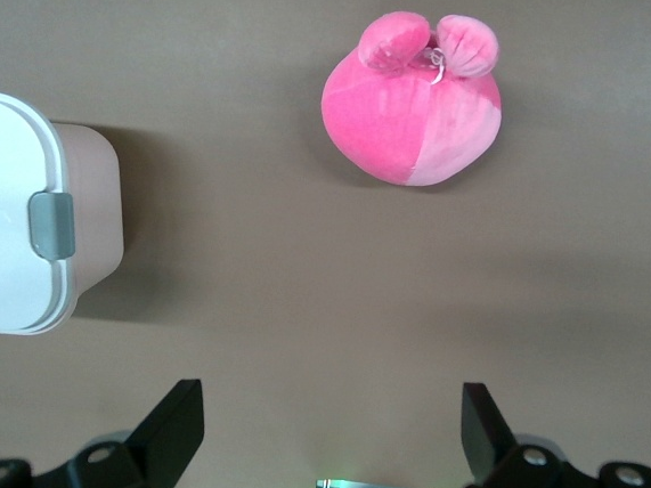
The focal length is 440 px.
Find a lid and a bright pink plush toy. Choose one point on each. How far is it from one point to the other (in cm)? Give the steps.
Lid: pixel (35, 200), depth ~ 40.8 cm
Bright pink plush toy: pixel (411, 105), depth ~ 39.4 cm
Difference across the image ~ 35.8 cm
Depth difference = 40.8 - 39.4 = 1.4 cm
Straight-line distance = sqrt(difference across the image**2 + depth difference**2) = sqrt(35.8**2 + 1.4**2) = 35.8 cm
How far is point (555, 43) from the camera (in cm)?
50.3
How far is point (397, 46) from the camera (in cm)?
34.0
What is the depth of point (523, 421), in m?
0.62
